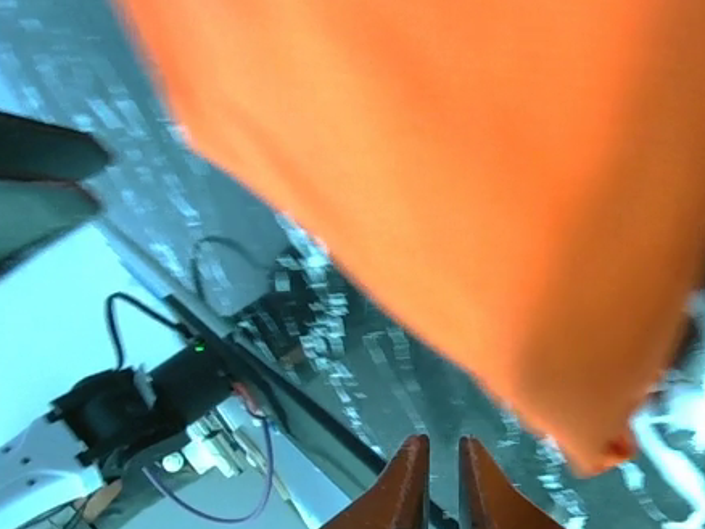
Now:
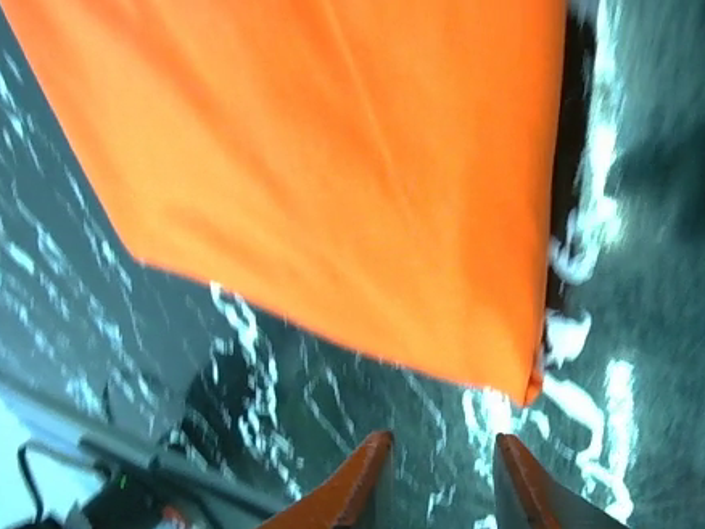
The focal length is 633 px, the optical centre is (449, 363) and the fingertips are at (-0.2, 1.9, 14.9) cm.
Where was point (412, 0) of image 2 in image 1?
out of view
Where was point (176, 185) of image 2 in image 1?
[236, 87]
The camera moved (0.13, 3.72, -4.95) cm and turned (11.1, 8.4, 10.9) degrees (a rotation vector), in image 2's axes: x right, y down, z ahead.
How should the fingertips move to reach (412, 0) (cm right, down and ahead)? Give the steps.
Same point in image 1: out of view, so can't triangulate
Depth by eye ≈ 13.5 cm
Right of the camera = (x - centre x) · depth / focal length = (412 - 449) · 13.5 / 633 = -0.8 cm
Down from the camera = (y - centre y) · depth / focal length = (0 - 363) · 13.5 / 633 = -7.7 cm
Offset = (right, down, depth) - fingertips = (-0.8, -7.7, 13.5) - (-0.2, 1.9, 14.9) = (-0.6, -9.6, -1.4) cm
Between the fingers? no
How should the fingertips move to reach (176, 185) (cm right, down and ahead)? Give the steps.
Same point in image 1: (236, 87)
Lens distortion: small
Without the rotation = (236, 87) rotated by (-11.1, -8.4, -10.9) degrees = (104, 263)
Parallax in y = 263 - 185 = 78 px
Pixels from centre = 263 - 363 = -100 px
Depth = (focal length · move down - pixels from centre · move ahead) / parallax = (633 · 3.72 - (-100) · (-4.95)) / 78 = (2354.76 - 495) / 78 = 1859.76 / 78 = 23.8 cm
Right of the camera ≈ -10.4 cm
Down from the camera ≈ -6.8 cm
Offset = (right, down, depth) - fingertips = (-10.4, -6.8, 23.8) - (-0.2, 1.9, 14.9) = (-10.2, -8.7, 8.9) cm
Between the fingers? no
